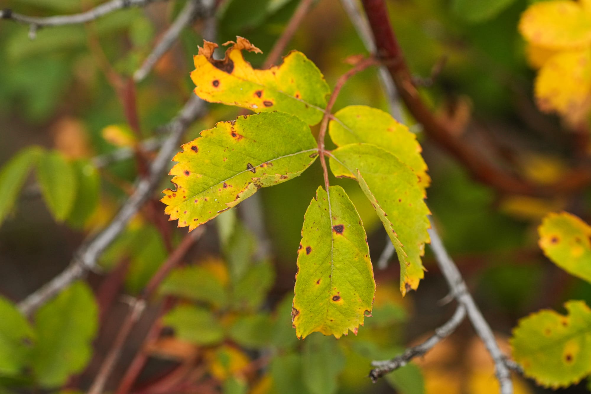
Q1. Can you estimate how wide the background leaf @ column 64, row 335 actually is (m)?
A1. approx. 0.018 metres

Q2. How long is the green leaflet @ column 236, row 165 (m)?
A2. approx. 0.033 metres

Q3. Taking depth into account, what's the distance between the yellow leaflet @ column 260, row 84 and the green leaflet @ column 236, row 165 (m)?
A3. approx. 0.021 metres

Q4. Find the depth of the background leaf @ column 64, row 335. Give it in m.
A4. approx. 0.195 metres

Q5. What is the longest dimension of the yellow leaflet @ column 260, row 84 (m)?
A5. approx. 0.029 metres

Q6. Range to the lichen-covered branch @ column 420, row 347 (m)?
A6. approx. 0.145 metres

